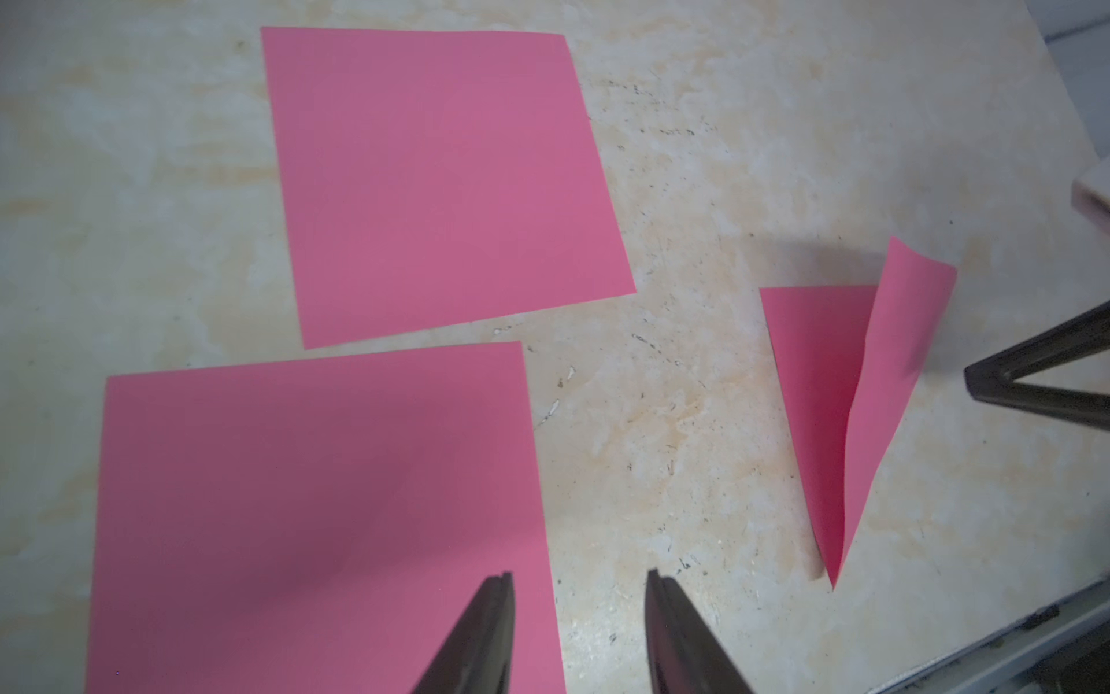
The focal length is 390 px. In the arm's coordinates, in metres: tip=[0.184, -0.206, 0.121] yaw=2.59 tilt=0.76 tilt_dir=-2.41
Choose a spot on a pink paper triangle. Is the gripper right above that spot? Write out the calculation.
Pink paper triangle: pixel (857, 384)
Spot straight below the gripper: (508, 524)
Gap right in the picture ≈ 0.241 m
Gap up in the picture ≈ 0.080 m
Picture right, in the arm's axes = (cos(yaw), sin(yaw)) = (cos(2.59), sin(2.59)) = (-0.852, 0.524)
Picture up, in the arm's axes = (-sin(yaw), cos(yaw)) = (-0.524, -0.852)
Move = gap right × picture right + gap up × picture up = 0.241 × (-0.852, 0.524) + 0.080 × (-0.524, -0.852) = (-0.247, 0.058) m
Goal = tip + move = (0.184, -0.206) + (-0.247, 0.058) = (-0.063, -0.148) m
Distance to move = √((-0.247)² + 0.058²) = 0.254 m
Lined up (within 0.02 m)? 0.254 ≥ 0.02, so no
